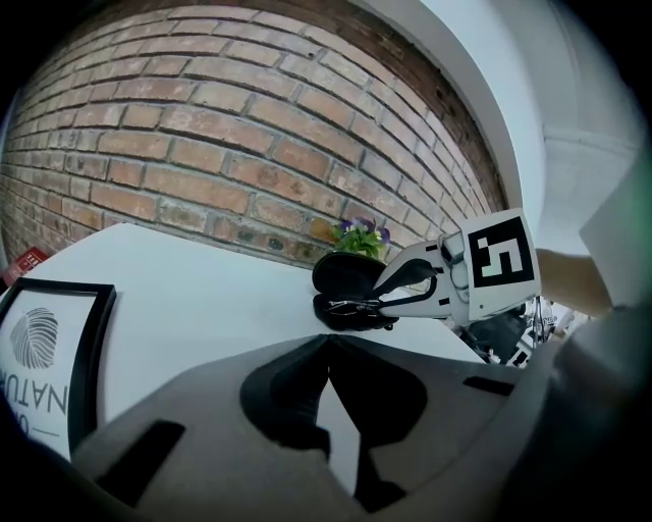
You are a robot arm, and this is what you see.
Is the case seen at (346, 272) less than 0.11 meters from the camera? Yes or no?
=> no
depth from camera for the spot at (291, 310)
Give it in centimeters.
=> Approximately 20.6 centimeters.
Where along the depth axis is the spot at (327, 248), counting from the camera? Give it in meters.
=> Estimated at 0.351 meters.
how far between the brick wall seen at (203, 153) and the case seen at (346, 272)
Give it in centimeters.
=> Looks like 33.3 centimeters.
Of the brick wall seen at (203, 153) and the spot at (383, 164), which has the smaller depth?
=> Going with the brick wall seen at (203, 153).
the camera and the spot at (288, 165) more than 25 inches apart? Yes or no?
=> no
